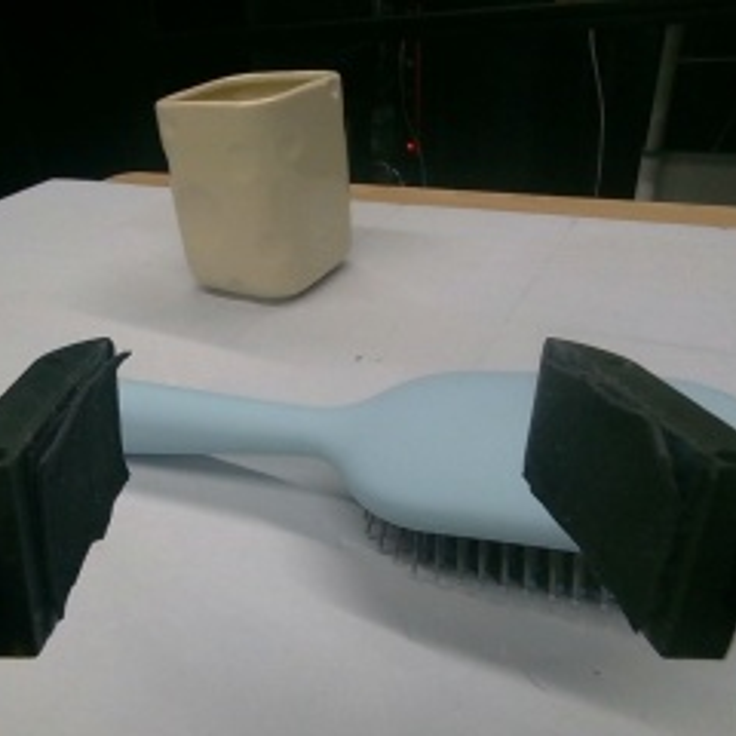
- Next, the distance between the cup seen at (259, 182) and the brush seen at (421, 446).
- 18.7 cm
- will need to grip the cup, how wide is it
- 9.5 cm
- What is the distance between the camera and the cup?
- 32.9 cm
